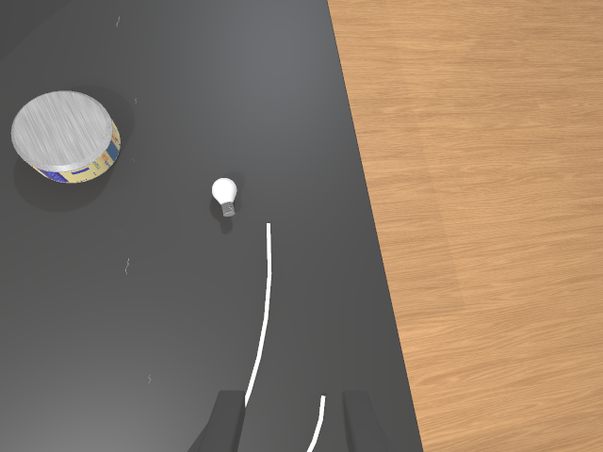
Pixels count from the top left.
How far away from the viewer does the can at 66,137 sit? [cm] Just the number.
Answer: 33.1
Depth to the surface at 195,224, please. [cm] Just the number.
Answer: 36.6
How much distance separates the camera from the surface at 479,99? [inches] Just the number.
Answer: 54.2
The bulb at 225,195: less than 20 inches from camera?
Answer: Yes
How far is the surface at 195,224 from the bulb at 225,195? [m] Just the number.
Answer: 0.044
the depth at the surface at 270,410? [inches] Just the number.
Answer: 13.1
